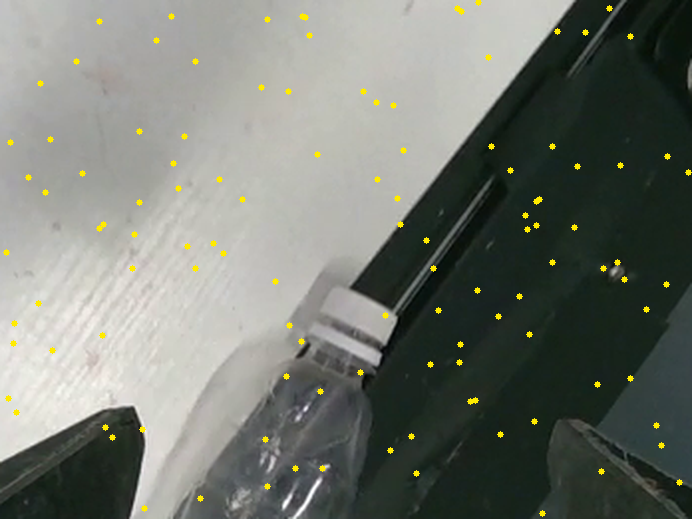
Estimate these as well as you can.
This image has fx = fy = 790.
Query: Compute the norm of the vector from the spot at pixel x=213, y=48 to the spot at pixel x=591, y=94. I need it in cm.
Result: 17.4 centimetres.
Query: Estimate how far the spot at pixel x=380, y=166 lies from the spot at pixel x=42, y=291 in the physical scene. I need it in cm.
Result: 13.9 centimetres.
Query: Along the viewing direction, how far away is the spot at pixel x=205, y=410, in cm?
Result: 31.5 centimetres.
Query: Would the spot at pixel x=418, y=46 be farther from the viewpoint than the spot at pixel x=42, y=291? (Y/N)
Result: Y.
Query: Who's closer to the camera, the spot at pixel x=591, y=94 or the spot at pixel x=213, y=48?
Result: The spot at pixel x=213, y=48.
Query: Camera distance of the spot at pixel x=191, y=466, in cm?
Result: 31.7 centimetres.
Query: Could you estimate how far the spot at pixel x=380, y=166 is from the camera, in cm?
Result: 32.5 centimetres.
